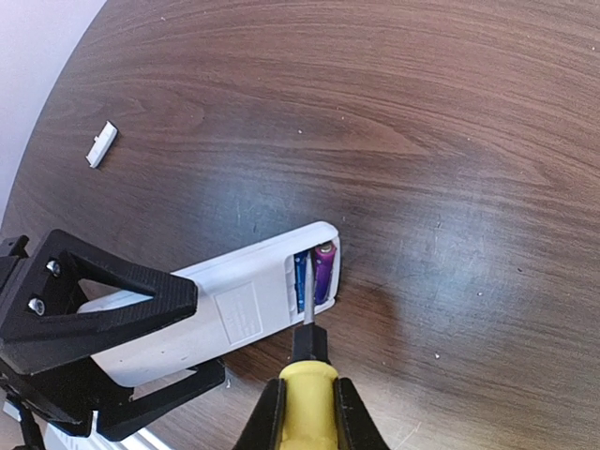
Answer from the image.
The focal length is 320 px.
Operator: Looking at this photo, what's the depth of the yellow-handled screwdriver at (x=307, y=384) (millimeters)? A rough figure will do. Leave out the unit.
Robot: 83
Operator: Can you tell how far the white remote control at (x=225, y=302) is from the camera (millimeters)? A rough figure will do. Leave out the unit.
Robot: 131
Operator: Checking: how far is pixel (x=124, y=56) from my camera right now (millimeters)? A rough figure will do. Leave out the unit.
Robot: 334
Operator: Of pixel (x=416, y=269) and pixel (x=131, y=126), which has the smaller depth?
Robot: pixel (x=416, y=269)
